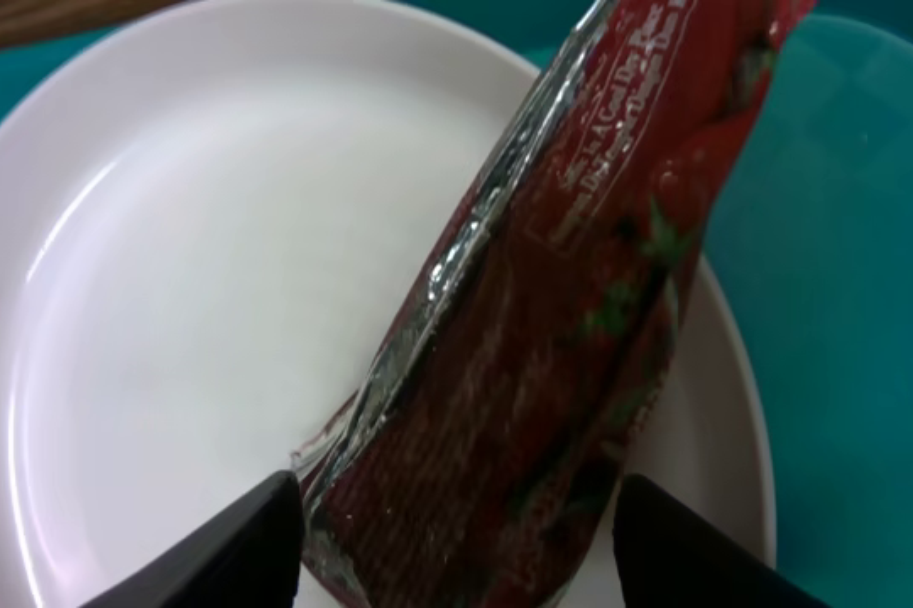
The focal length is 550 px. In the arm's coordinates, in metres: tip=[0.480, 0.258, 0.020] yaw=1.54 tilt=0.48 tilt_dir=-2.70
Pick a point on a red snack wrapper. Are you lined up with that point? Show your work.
Red snack wrapper: pixel (464, 463)
Going straight down, the gripper lands at: (455, 503)
Offset right in the image ≈ 0.005 m
Offset up in the image ≈ 0.011 m
Image right, in the arm's axes = (cos(yaw), sin(yaw)) = (cos(1.54), sin(1.54)) = (0.031, 1.000)
Image up, in the arm's axes = (-sin(yaw), cos(yaw)) = (-1.000, 0.031)
Move = offset right × image right + offset up × image up = 0.005 × (0.031, 1.000) + 0.011 × (-1.000, 0.031) = (-0.011, 0.005) m
Target = tip + move = (0.480, 0.258) + (-0.011, 0.005) = (0.469, 0.263) m
Length of the move = √((-0.011)² + 0.005²) = 0.012 m
Lined up (within 0.02 m)? 0.012 < 0.02, so yes
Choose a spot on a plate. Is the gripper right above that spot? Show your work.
Plate: pixel (208, 195)
Going straight down, the gripper lands at: (455, 503)
Offset right in the image ≈ -0.064 m
Offset up in the image ≈ 0.059 m
Image right, in the arm's axes = (cos(yaw), sin(yaw)) = (cos(1.54), sin(1.54)) = (0.031, 1.000)
Image up, in the arm's axes = (-sin(yaw), cos(yaw)) = (-1.000, 0.031)
Move = offset right × image right + offset up × image up = -0.064 × (0.031, 1.000) + 0.059 × (-1.000, 0.031) = (-0.061, -0.062) m
Target = tip + move = (0.480, 0.258) + (-0.061, -0.062) = (0.419, 0.196) m
Length of the move = √((-0.061)² + (-0.062)²) = 0.087 m
Lined up (within 0.02 m)? 0.087 ≥ 0.02, so no
